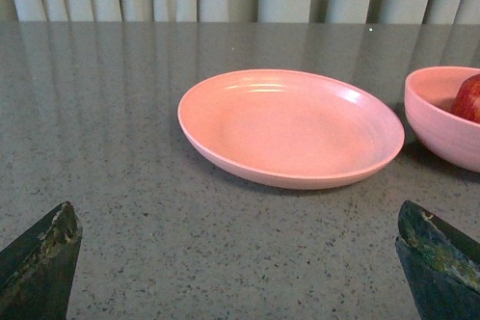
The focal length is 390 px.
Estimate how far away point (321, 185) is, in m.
0.269
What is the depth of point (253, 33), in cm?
65.5
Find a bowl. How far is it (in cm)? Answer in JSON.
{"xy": [456, 144], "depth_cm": 28.5}
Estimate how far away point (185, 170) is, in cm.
31.4
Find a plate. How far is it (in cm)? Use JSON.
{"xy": [292, 125], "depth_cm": 37.0}
